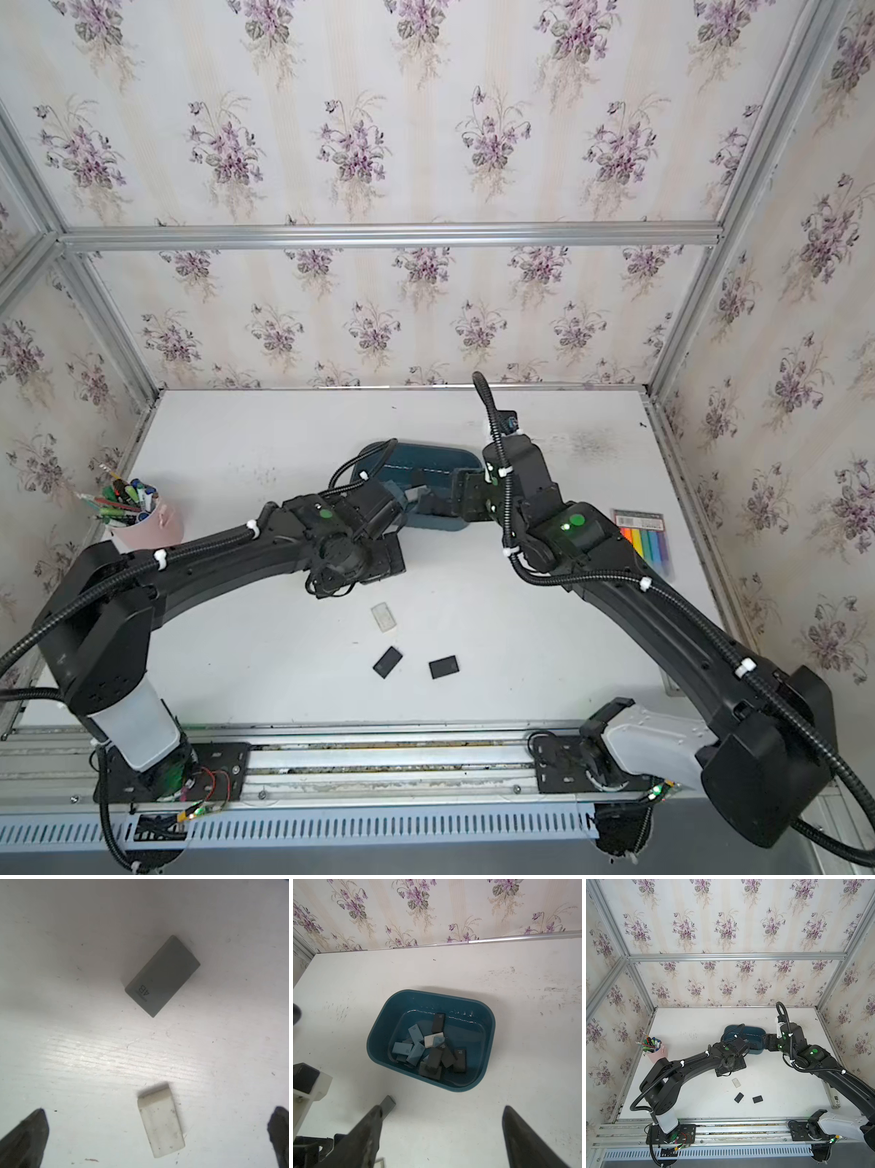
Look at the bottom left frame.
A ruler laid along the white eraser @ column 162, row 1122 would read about 4.8 centimeters.
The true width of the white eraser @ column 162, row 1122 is 2.5 centimeters.
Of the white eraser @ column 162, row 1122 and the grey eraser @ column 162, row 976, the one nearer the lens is the grey eraser.
